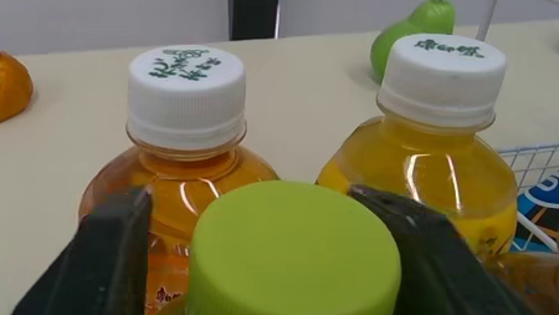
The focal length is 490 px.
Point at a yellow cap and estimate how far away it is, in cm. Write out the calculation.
Location: (295, 282)
Endpoints: (189, 284), (393, 307)
Apparent span = √((393 − 189)² + (307 − 284)²) = 205 px
Physical span ≈ 2.9 cm
Distance from the camera = focal length × physical span / apparent span = 490 × 2.9 / 205 = 6.9 cm
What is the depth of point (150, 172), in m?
0.13
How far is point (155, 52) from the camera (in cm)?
13.3
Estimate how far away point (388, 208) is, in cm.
8.6
